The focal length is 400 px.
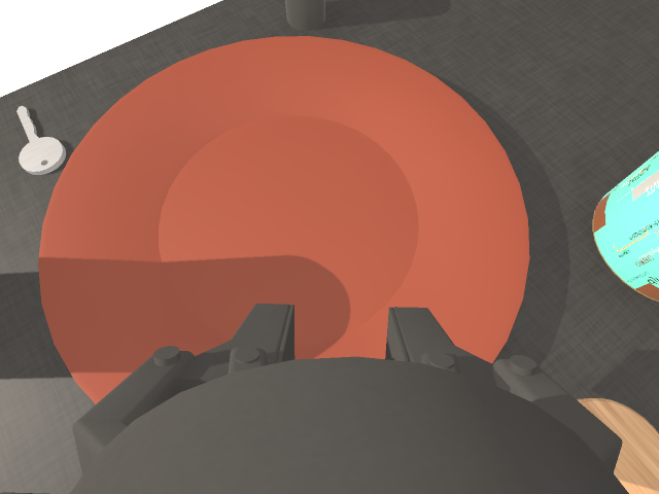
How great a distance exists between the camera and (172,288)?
0.20 meters

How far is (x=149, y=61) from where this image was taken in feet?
0.90

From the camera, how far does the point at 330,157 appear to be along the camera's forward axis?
0.781ft

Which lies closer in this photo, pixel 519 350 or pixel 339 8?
pixel 519 350

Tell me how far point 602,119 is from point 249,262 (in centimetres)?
24.0

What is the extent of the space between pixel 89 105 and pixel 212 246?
14.0 centimetres

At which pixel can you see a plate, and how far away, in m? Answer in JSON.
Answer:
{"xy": [280, 210], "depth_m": 0.224}

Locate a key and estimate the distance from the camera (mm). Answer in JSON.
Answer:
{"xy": [39, 148], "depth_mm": 242}

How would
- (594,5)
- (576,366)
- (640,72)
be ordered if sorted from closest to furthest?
1. (576,366)
2. (640,72)
3. (594,5)

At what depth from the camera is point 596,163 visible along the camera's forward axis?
241mm

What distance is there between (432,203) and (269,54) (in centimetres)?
14.3

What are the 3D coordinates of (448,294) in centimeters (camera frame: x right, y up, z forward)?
(5.9, -2.4, 19.7)

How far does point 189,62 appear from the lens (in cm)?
25.0

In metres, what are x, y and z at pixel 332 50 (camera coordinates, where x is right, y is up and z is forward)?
(0.002, 0.127, 0.256)

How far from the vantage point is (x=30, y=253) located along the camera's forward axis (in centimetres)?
21.8

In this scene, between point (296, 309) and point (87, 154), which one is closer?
point (296, 309)

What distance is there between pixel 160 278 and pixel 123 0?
9.30 inches

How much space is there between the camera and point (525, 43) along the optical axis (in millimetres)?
282

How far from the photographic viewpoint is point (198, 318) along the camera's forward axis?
199 mm
